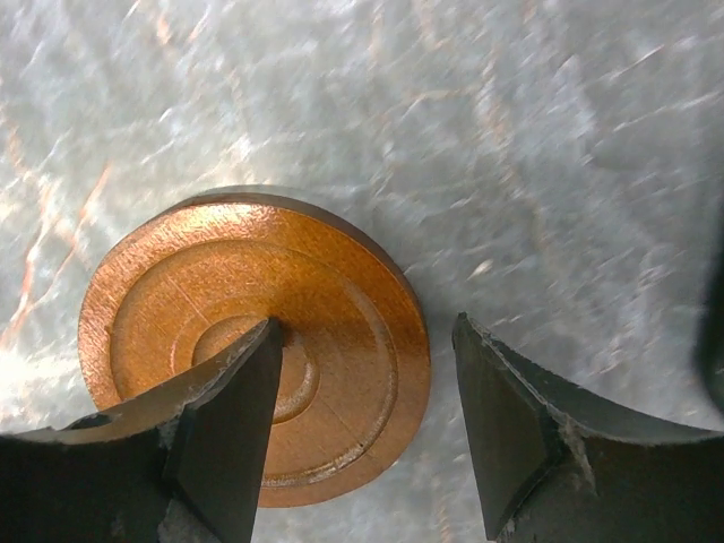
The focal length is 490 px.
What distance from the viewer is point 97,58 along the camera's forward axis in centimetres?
13.1

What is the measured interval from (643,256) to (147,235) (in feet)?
0.473

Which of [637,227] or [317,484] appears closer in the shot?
[637,227]

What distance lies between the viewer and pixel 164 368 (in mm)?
155

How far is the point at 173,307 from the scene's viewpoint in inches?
5.80

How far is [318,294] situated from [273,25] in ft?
0.238

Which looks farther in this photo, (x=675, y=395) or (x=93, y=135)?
(x=675, y=395)

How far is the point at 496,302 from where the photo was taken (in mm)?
150

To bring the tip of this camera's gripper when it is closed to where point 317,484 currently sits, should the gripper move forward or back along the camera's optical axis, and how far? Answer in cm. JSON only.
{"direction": "forward", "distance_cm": 1.9}

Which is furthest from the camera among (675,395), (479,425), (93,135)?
(675,395)

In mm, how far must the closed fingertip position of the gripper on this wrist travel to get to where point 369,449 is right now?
44

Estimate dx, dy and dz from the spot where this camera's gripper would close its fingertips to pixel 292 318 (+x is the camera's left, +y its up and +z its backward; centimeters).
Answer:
(2.3, 0.3, 0.3)

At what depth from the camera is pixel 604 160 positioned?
0.436ft

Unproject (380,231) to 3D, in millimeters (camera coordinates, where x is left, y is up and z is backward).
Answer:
(-6, 12, -144)

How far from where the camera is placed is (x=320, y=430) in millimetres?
161

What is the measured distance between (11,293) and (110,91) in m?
0.075

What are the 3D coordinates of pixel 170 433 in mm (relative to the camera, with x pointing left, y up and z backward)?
(27, -23, -69)

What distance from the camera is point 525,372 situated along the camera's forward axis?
9.8 centimetres

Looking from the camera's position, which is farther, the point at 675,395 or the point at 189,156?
the point at 675,395

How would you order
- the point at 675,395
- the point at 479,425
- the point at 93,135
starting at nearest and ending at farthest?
1. the point at 479,425
2. the point at 93,135
3. the point at 675,395

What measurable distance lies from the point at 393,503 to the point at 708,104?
0.539 feet

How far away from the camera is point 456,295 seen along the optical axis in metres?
0.150

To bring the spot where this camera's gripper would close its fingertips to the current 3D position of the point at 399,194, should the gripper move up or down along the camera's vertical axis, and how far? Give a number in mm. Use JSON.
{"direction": "up", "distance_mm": 39}

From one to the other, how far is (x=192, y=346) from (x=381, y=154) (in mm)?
82

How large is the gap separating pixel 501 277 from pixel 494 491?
2.55 inches

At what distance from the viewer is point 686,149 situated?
13.1cm

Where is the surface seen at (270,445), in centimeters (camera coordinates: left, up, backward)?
(3.0, -5.8, -16.4)
